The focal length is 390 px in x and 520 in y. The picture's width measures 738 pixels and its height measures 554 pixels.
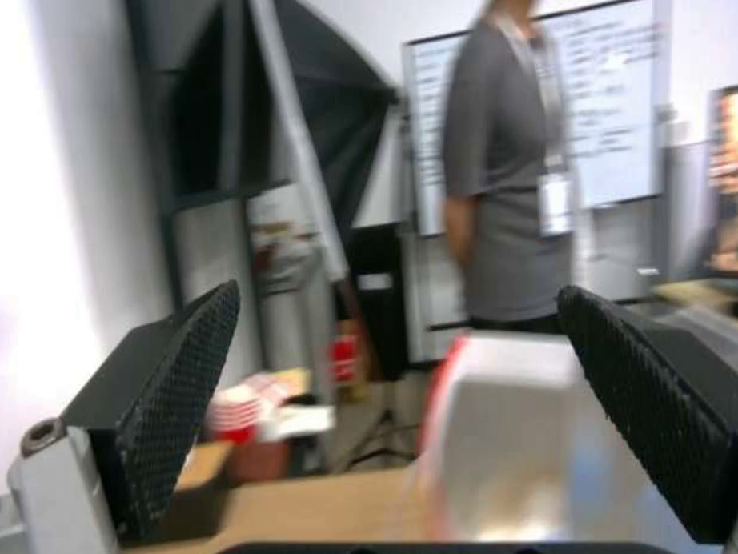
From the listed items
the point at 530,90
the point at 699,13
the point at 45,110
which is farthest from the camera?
the point at 699,13

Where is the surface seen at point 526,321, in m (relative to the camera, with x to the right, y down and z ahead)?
(0.429, 0.092, 1.062)

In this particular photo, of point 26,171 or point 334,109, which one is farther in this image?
point 334,109

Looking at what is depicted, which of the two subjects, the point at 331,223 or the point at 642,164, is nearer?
the point at 331,223

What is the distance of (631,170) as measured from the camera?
2.454 m

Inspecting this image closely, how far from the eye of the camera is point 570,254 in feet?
3.480

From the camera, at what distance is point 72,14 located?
0.662 m

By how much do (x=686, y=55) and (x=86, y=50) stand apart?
3.064 meters

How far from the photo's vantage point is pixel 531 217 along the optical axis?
101.3 centimetres

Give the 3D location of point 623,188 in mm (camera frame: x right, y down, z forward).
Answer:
(1623, -421, 2474)

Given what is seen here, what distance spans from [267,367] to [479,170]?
0.853 meters

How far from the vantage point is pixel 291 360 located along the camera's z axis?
1752 millimetres

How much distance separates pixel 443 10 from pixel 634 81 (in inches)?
47.60

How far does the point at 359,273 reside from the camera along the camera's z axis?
264.9 centimetres

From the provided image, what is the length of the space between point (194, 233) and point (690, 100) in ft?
9.647

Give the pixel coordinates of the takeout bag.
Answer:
(508, 436)

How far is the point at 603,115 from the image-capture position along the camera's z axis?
2.404 metres

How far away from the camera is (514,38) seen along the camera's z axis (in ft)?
3.157
